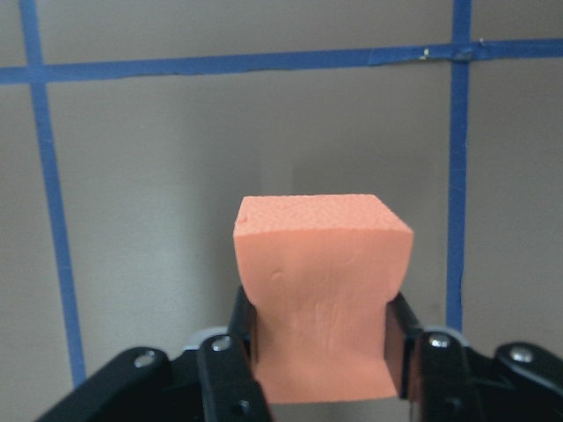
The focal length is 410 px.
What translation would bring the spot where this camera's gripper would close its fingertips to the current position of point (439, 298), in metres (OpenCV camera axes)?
(0.080, 0.015, 0.091)

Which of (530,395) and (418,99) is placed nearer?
(530,395)

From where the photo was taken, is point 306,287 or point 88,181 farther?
point 88,181

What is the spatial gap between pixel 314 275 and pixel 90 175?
0.583 feet

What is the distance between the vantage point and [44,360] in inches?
10.67

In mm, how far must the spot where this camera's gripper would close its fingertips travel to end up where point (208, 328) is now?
126

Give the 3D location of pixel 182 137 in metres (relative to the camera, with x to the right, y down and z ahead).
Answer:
(-0.063, -0.043, 0.244)

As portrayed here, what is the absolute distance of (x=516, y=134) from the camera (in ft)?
0.767

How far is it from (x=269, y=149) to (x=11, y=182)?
6.37 inches

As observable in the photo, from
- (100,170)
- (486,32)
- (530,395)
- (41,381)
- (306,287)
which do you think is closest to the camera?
(530,395)

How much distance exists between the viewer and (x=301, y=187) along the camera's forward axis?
245mm

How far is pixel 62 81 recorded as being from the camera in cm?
24.3

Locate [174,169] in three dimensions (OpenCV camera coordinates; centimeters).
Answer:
(-6.9, -2.4, 24.7)

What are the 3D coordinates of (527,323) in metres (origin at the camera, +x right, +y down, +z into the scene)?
(0.145, 0.069, 0.249)

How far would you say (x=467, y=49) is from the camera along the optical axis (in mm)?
228

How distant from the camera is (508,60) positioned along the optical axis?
0.228m

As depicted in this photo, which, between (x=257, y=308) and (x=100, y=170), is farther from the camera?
(x=100, y=170)

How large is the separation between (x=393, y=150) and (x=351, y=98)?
0.039 metres

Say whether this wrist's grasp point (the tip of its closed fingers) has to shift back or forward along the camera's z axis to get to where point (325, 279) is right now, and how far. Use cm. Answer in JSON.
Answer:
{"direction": "back", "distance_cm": 2.2}

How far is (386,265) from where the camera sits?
0.137m

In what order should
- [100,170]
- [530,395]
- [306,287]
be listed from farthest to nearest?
[100,170], [306,287], [530,395]

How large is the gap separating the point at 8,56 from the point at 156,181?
0.113 m

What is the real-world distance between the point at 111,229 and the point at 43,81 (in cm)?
9.6

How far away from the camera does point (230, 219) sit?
25.0 centimetres

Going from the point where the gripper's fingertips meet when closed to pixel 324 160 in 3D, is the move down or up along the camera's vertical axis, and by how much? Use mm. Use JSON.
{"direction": "up", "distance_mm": 68}

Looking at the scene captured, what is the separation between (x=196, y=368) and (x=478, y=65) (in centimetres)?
21.7

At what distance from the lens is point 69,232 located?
25.7cm
